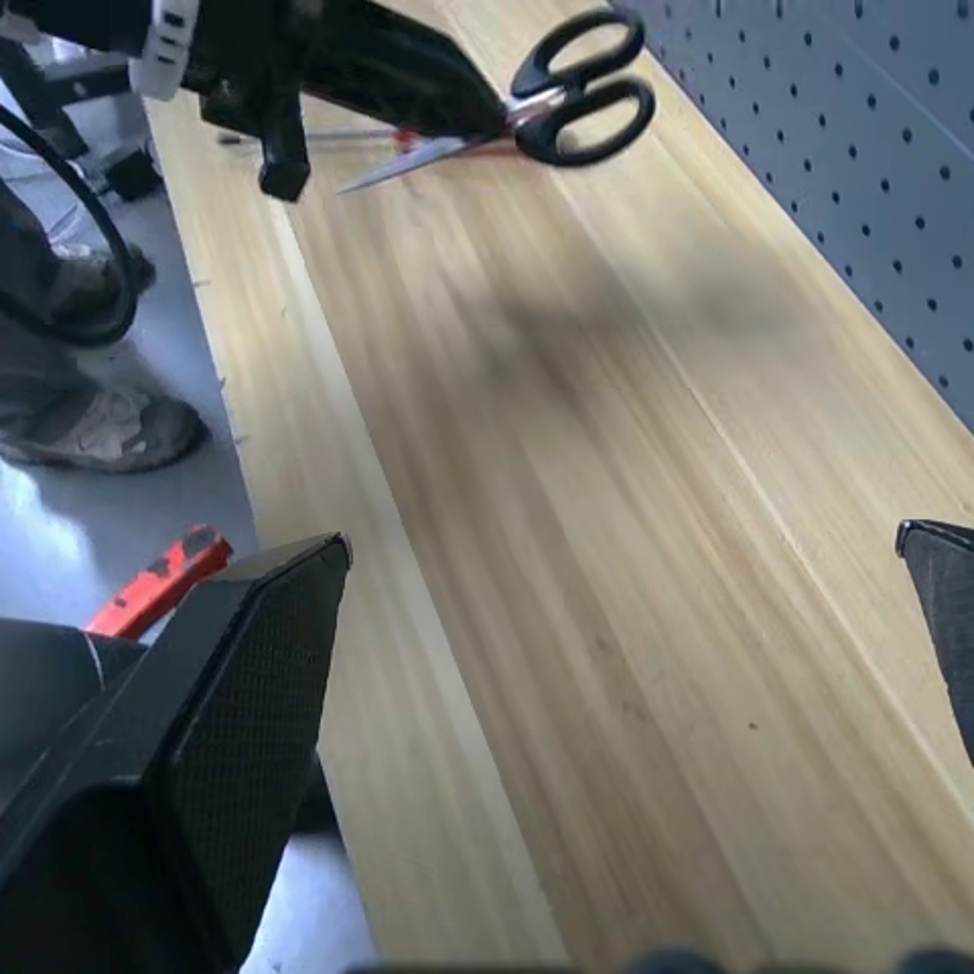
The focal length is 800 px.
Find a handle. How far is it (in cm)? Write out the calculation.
Position in the image: (534, 136)
Opposite edges: (530, 157), (654, 96)
Apparent size = sqrt((654 - 530)^2 + (157 - 96)^2) = 138 px
Physical size ≈ 5.5 cm
Depth = focal length * physical size / apparent size = 800 * 5.5 / 138 = 31.9 cm
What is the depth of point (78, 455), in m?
0.972
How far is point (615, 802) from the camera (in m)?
0.264
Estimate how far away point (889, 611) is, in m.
0.298
